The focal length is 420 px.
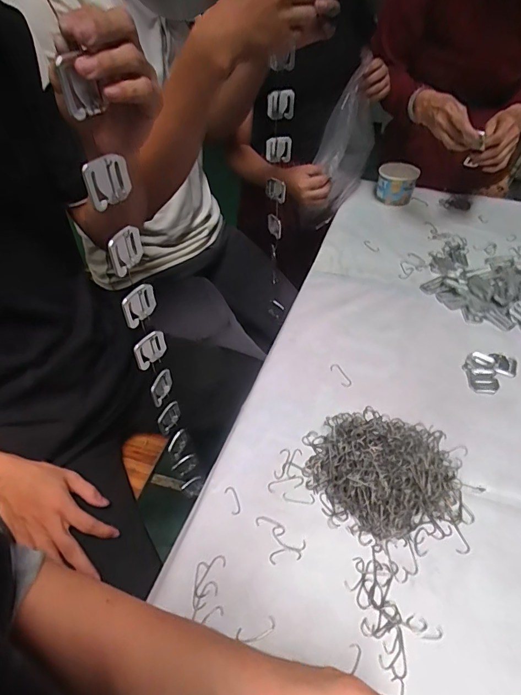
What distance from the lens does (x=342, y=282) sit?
802 millimetres

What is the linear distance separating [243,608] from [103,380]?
1.175ft

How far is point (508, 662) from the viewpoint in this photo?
382 millimetres

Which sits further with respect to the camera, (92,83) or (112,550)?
(112,550)

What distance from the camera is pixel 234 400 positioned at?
2.281ft

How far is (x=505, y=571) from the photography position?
434 mm

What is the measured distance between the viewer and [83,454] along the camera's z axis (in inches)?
24.27

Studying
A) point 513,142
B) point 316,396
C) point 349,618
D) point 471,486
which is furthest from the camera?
point 513,142

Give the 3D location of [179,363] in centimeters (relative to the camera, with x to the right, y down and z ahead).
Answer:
(-13.3, 2.7, 69.7)

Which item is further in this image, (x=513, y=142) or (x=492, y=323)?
(x=513, y=142)

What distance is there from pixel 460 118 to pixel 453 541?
0.733 m

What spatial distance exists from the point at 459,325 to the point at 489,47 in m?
0.704

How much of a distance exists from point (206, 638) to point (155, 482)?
98.0 centimetres

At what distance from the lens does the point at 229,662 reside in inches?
10.51

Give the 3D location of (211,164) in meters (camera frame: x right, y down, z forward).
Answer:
(-0.112, -0.421, 0.973)

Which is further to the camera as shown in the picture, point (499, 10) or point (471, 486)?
point (499, 10)

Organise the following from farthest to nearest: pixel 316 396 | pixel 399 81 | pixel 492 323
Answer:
pixel 399 81
pixel 492 323
pixel 316 396

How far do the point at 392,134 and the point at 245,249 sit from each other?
0.484 meters

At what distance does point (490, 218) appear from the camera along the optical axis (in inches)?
39.26

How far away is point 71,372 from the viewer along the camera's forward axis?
2.032ft

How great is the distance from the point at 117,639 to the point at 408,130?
1193 mm

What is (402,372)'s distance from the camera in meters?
0.638

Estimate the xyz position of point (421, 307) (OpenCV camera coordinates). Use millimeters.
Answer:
(286, -71, 752)
